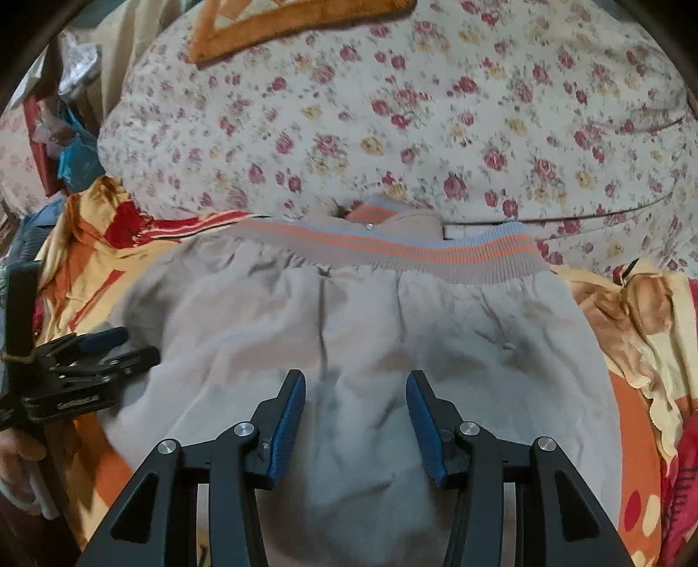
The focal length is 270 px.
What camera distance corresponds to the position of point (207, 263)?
22.7 cm

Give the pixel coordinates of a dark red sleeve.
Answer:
[13,541]

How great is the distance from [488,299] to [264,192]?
1.024ft

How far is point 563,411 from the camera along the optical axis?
0.105 meters

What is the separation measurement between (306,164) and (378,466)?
12.87 inches

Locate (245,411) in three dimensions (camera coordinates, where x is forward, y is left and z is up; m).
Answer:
(0.122, 0.054, -0.052)

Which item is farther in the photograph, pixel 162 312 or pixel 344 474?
pixel 162 312

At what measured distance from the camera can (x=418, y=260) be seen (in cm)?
21.5

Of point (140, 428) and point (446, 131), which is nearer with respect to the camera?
point (140, 428)

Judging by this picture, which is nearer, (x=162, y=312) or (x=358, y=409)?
(x=358, y=409)

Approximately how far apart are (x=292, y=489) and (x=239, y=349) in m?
0.084

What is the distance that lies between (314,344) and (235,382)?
0.050 metres

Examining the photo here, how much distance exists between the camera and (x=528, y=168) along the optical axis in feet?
0.731

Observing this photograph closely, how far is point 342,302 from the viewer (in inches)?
6.99

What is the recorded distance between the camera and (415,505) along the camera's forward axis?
3.36 inches

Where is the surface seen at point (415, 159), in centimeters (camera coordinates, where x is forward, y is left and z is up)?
(26.1, -7.1, 16.5)

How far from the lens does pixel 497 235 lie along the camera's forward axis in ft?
0.638

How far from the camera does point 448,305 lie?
166 mm
